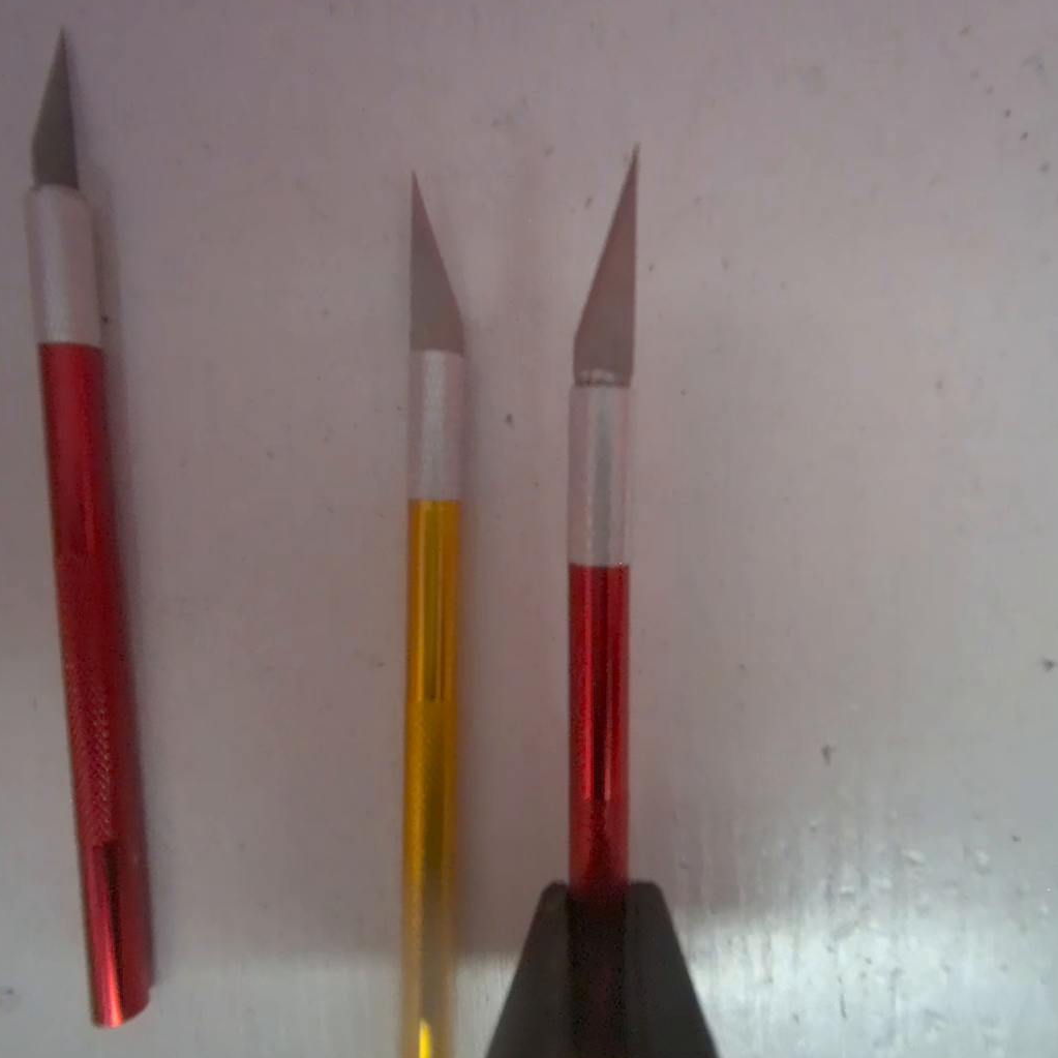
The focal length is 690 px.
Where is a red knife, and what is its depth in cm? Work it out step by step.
Pixel: (87, 612)
Endpoints: (47, 80), (127, 1019)
Apparent span = √((127 - 47)² + (1019 - 80)²) = 942 px
Real span ≈ 12.9 cm
Depth = focal length · real span / apparent span = 690 · 12.9 / 942 = 9.4 cm
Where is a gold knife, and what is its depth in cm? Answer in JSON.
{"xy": [430, 742], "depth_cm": 10.1}
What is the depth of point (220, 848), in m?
0.106
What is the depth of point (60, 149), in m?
0.099
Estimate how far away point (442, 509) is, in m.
0.098
